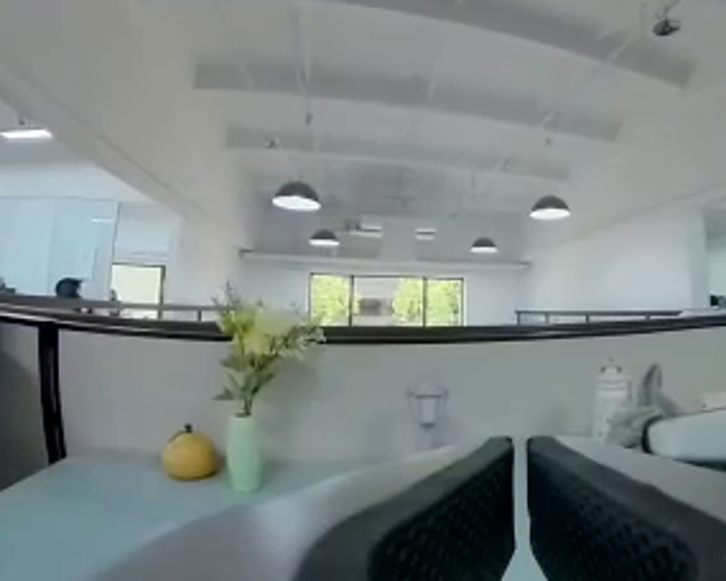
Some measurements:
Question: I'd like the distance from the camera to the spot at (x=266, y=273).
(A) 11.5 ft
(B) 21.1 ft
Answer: B

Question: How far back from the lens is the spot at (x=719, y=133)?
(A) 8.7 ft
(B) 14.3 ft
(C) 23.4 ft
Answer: A

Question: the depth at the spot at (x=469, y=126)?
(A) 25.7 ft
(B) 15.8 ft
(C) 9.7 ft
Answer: B

